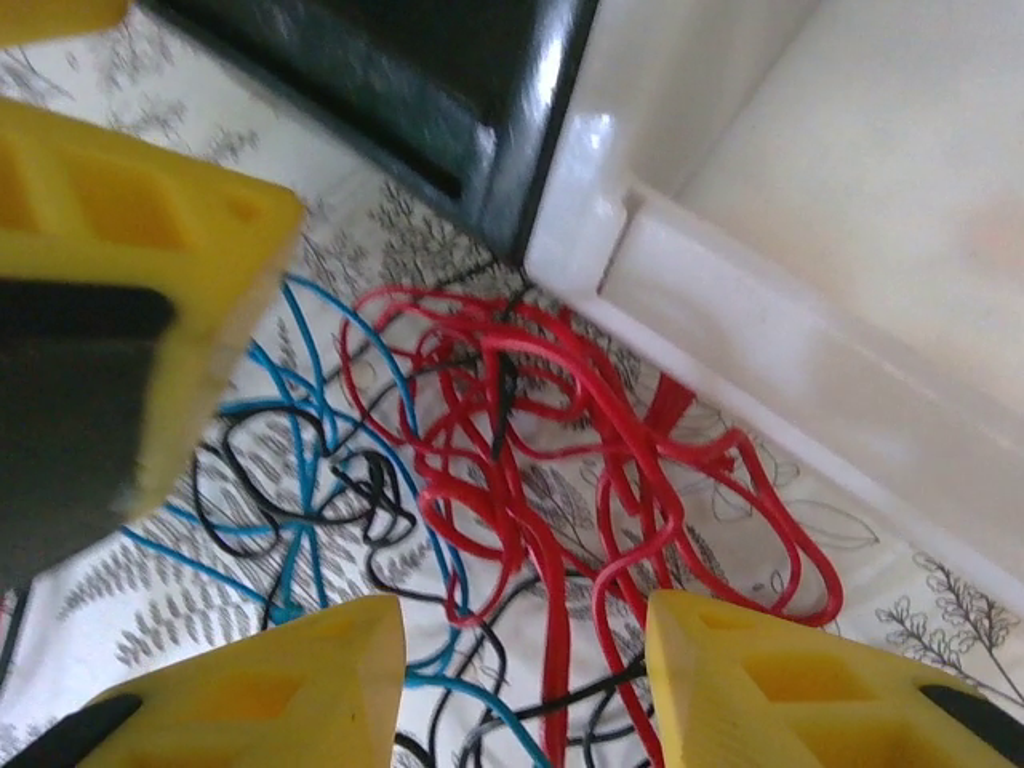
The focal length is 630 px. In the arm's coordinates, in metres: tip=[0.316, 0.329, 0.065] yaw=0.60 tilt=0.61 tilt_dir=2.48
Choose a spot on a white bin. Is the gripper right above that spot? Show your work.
White bin: at (784, 204)
Where the gripper would land: (563, 576)
Offset right in the picture ≈ 0.050 m
Offset up in the picture ≈ 0.078 m
Picture right, in the arm's axes = (cos(yaw), sin(yaw)) = (cos(0.60), sin(0.60)) = (0.825, 0.565)
Picture up, in the arm's axes = (-sin(yaw), cos(yaw)) = (-0.565, 0.825)
Move = offset right * picture right + offset up * picture up = 0.050 * (0.825, 0.565) + 0.078 * (-0.565, 0.825) = (-0.003, 0.093) m
Target = tip + move = (0.316, 0.329) + (-0.003, 0.093) = (0.313, 0.422) m
Length of the move = sqrt((-0.003)^2 + 0.093^2) = 0.093 m
Lined up (within 0.02 m)? 0.093 >= 0.02, so no
